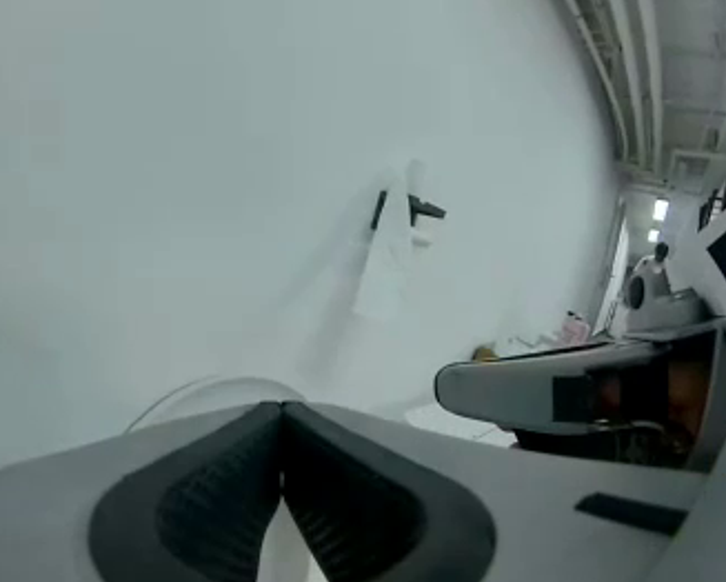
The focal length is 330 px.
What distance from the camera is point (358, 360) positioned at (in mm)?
975

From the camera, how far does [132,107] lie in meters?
0.384

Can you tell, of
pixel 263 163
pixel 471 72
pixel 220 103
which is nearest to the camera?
pixel 220 103

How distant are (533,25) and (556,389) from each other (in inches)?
72.71

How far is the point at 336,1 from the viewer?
1.846 ft

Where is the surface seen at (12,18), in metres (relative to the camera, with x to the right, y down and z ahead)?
(-0.468, -0.373, 0.204)

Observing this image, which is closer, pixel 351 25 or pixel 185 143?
pixel 185 143

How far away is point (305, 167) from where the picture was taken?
649mm

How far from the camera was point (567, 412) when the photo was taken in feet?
0.435

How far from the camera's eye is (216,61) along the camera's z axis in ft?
1.471

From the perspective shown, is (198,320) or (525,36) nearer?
(198,320)

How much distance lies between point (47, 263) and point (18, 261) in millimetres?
46

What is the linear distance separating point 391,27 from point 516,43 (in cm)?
82.2

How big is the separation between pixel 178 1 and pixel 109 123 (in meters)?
0.241

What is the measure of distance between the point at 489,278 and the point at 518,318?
1.887ft

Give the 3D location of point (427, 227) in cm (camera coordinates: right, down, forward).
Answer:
(18.9, -17.9, 97.7)

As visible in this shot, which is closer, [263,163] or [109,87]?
[109,87]

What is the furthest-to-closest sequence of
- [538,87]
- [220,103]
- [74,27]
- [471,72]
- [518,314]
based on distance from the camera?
[518,314] → [538,87] → [471,72] → [220,103] → [74,27]

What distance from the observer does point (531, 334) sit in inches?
85.18

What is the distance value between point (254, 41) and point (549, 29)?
69.81 inches

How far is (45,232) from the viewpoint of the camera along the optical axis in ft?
1.162

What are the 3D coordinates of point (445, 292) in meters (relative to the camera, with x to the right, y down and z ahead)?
(0.285, 0.006, 1.195)

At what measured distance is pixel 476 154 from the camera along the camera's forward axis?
1.097 metres
